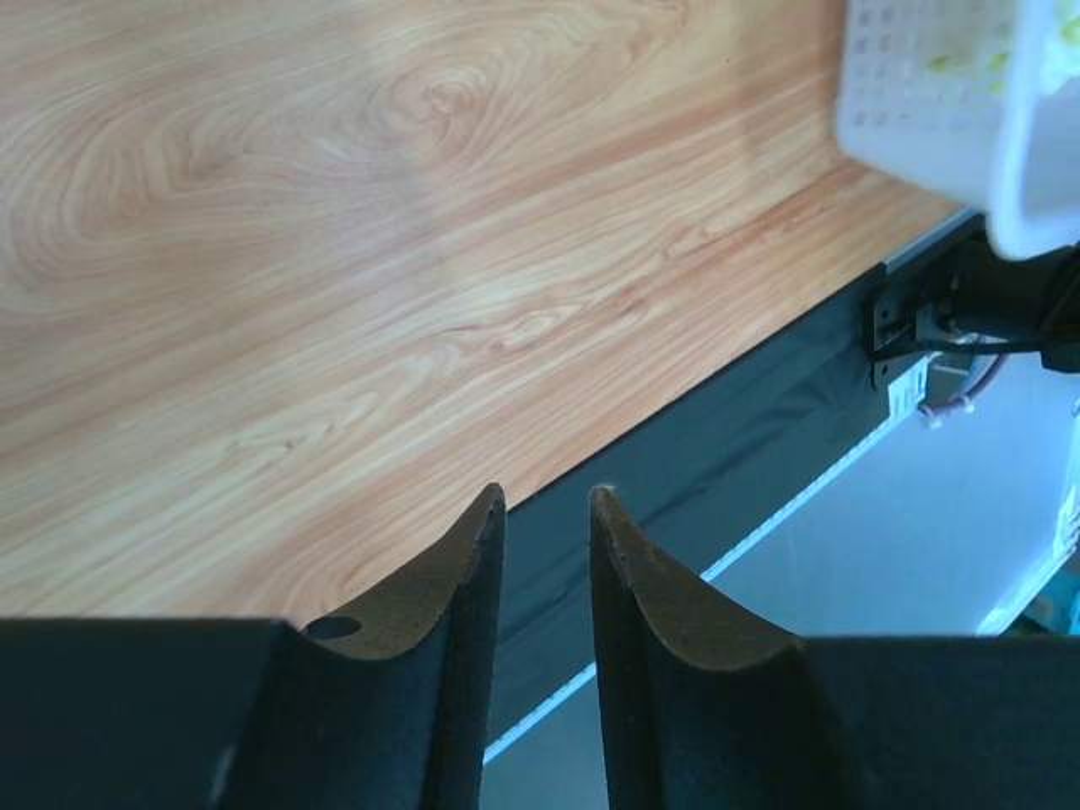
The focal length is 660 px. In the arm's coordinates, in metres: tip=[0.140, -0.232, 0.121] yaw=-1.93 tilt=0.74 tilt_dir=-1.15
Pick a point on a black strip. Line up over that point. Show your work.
Black strip: at (726, 446)
Going straight down, the gripper lands at: (373, 369)
Gap right in the image: about 0.194 m
Gap up in the image: about -0.077 m
Image right, in the arm's axes = (cos(yaw), sin(yaw)) = (cos(-1.93), sin(-1.93)) = (-0.352, -0.936)
Image up, in the arm's axes = (-sin(yaw), cos(yaw)) = (0.936, -0.352)
Move = gap right * image right + gap up * image up = 0.194 * (-0.352, -0.936) + (-0.077) * (0.936, -0.352) = (-0.140, -0.154) m
Target = tip + move = (0.140, -0.232) + (-0.140, -0.154) = (0.000, -0.386) m
Distance to move = sqrt((-0.140)^2 + (-0.154)^2) = 0.208 m
Already lined up (within 0.02 m)? 0.208 >= 0.02, so no
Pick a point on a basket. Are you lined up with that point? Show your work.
Basket: at (945, 86)
Going straight down, the gripper lands at: (373, 369)
Gap right in the image: about 0.226 m
Gap up in the image: about 0.102 m
Image right, in the arm's axes = (cos(yaw), sin(yaw)) = (cos(-1.93), sin(-1.93)) = (-0.352, -0.936)
Image up, in the arm's axes = (-sin(yaw), cos(yaw)) = (0.936, -0.352)
Move = gap right * image right + gap up * image up = 0.226 * (-0.352, -0.936) + 0.102 * (0.936, -0.352) = (0.016, -0.247) m
Target = tip + move = (0.140, -0.232) + (0.016, -0.247) = (0.156, -0.479) m
Distance to move = sqrt(0.016^2 + (-0.247)^2) = 0.248 m
Lined up (within 0.02 m)? 0.248 >= 0.02, so no
